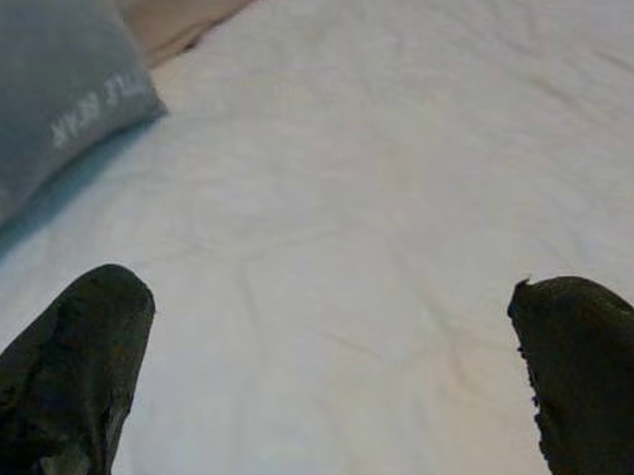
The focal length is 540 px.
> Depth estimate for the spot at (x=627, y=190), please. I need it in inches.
17.0 in
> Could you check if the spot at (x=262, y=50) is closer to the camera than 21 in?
No
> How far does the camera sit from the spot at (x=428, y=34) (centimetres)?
70.9 cm
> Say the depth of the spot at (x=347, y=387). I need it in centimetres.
30.3 cm
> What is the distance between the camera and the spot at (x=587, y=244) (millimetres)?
385 mm
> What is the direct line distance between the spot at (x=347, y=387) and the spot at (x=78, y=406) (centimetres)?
24.9 cm
